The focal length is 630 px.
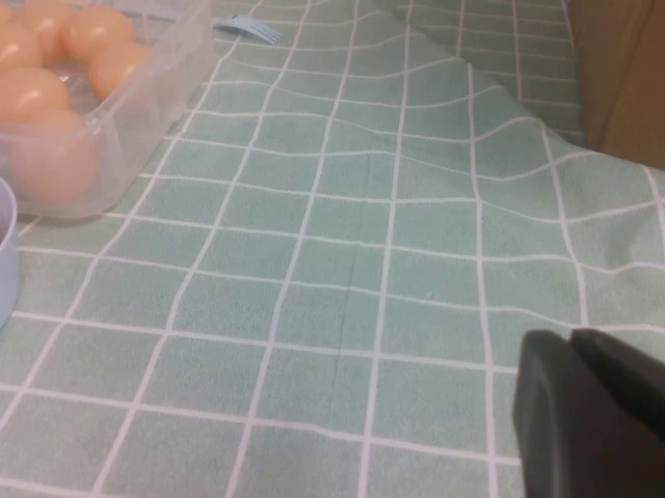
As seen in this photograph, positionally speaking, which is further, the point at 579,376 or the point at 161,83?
the point at 161,83

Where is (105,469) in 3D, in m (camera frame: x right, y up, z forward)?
(-0.082, -0.080, 0.236)

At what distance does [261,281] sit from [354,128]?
0.471 ft

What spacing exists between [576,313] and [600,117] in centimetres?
14.3

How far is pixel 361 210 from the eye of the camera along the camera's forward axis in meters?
0.346

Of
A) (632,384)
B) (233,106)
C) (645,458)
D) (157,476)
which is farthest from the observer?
(233,106)

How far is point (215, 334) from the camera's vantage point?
0.284 m

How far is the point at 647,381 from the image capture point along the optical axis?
9.1cm

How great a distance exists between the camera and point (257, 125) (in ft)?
1.340

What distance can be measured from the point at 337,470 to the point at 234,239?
141mm

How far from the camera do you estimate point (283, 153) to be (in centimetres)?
38.7

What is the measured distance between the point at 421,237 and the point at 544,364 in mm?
230

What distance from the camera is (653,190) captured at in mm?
333

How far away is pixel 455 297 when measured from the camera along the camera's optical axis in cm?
29.7

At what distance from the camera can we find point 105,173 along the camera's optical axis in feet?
1.070

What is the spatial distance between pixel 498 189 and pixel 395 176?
58mm

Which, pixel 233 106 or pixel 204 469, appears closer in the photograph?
pixel 204 469

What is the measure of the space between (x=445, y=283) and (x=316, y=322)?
0.066 meters

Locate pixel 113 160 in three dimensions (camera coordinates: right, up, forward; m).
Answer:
(-0.109, 0.050, 0.328)

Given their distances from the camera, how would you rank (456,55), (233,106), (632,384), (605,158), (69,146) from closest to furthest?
(632,384) → (69,146) → (605,158) → (233,106) → (456,55)

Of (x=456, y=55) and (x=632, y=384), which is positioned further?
(x=456, y=55)

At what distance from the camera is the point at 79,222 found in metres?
0.339

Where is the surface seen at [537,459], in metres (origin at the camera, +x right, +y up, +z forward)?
(0.036, -0.035, 0.107)
